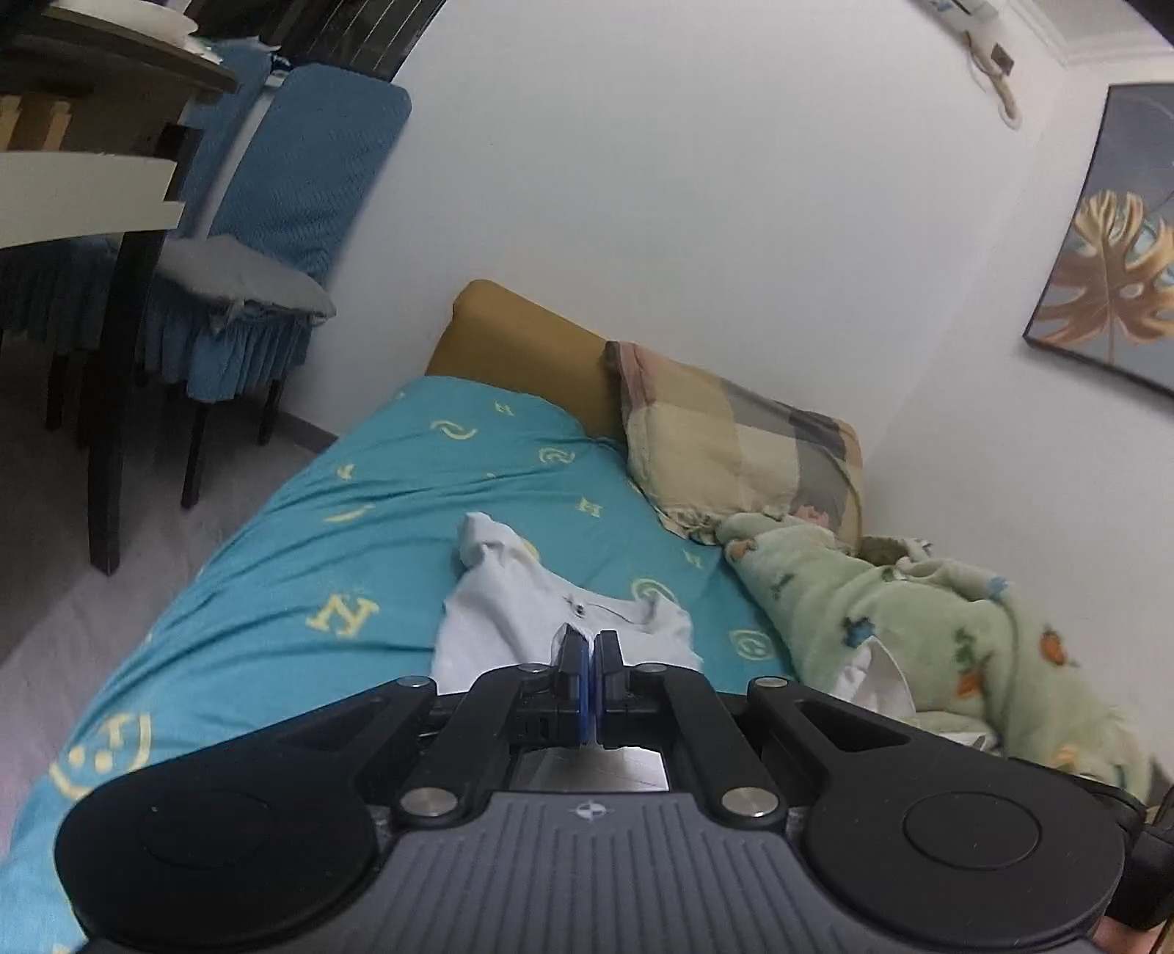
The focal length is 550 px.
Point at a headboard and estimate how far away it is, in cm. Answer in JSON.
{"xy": [499, 339], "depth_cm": 106.1}
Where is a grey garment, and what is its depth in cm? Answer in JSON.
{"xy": [218, 269], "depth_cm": 75.3}
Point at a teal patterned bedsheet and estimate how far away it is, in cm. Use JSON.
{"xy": [320, 604], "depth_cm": 37.4}
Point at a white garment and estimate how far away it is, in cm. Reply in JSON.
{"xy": [507, 610], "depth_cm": 43.1}
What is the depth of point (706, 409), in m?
1.06
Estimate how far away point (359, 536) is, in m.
0.47
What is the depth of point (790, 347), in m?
1.23
